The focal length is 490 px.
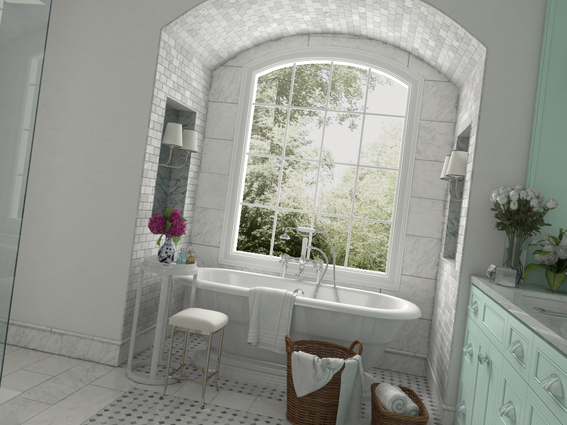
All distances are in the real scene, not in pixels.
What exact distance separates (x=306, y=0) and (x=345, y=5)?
34cm

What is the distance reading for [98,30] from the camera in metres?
4.08

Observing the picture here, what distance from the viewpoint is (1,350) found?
2750 millimetres

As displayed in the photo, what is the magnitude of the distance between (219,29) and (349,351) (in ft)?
9.73

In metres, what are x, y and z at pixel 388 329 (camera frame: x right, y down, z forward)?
(0.81, 1.07, 3.80)

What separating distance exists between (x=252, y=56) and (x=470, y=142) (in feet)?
8.09

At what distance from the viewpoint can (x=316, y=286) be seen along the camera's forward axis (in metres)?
4.57

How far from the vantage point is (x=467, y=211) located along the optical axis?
346 cm

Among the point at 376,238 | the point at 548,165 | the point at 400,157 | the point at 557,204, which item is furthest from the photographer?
the point at 376,238

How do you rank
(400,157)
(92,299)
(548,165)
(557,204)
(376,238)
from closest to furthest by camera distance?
(557,204), (548,165), (92,299), (400,157), (376,238)

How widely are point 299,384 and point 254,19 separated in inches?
123

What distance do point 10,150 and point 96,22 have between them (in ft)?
6.17

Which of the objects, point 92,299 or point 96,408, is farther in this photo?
point 92,299

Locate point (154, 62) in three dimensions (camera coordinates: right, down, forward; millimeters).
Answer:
(-1048, -1046, 3975)

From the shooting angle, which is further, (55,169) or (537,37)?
(55,169)

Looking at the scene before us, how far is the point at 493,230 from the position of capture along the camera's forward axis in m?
3.42

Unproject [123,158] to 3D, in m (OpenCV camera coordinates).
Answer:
(-1.30, -0.27, 3.99)

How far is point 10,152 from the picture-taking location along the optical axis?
2.63 metres

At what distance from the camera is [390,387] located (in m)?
3.28

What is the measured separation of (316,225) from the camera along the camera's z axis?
999cm

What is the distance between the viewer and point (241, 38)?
478cm

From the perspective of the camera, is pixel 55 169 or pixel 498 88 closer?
pixel 498 88

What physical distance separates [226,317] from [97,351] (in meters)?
1.17
